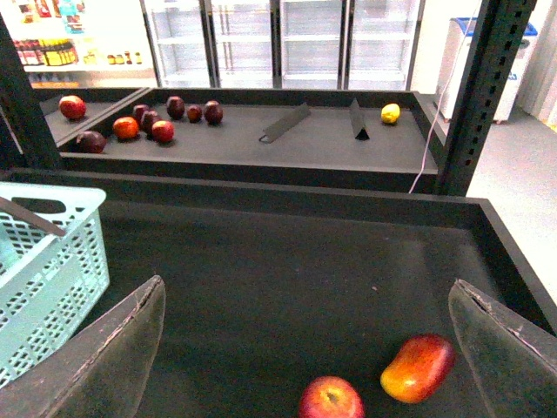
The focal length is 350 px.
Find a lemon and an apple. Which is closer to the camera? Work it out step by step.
Lemon: at (391, 112), depth ≈ 129.6 cm
Apple: at (331, 400), depth ≈ 40.5 cm
Compare the depths: 40.5 < 129.6
Answer: apple
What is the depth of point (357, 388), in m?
0.478
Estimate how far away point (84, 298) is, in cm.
57.9
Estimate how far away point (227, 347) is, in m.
0.541
